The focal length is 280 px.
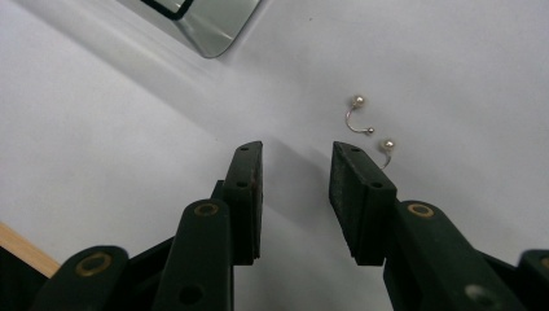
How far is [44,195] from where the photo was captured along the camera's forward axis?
0.394 ft

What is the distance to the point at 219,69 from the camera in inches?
4.62

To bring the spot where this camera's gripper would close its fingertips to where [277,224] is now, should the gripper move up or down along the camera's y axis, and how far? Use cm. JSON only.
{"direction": "down", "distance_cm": 2.3}

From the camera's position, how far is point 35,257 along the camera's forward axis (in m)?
0.121

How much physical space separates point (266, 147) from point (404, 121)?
0.190 ft

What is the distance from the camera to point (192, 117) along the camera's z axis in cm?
11.8

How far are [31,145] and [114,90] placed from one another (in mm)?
44

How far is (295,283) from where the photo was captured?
11.8cm

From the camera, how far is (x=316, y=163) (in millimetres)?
117

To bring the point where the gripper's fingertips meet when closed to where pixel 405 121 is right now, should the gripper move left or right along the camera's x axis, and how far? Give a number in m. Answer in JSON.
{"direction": "right", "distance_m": 0.045}

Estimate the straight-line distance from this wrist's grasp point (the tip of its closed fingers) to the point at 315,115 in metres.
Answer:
0.024

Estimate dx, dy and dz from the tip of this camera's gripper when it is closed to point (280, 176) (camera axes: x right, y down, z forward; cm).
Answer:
(-0.6, 0.2, 0.5)

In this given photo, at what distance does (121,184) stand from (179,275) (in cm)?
8.4

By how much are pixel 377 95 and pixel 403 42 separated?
24 millimetres

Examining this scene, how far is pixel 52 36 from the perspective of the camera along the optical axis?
0.392 feet

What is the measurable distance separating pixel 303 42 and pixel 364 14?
0.027 meters

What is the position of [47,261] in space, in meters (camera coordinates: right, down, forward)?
(-0.098, 0.046, 0.121)

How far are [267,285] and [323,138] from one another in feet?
0.217

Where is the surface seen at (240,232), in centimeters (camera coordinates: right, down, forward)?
(-0.9, 2.0, 7.3)

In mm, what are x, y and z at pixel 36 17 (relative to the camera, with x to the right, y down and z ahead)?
(-101, -59, 120)

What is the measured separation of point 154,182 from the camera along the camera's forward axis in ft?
0.389

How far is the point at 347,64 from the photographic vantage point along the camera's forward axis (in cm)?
11.6
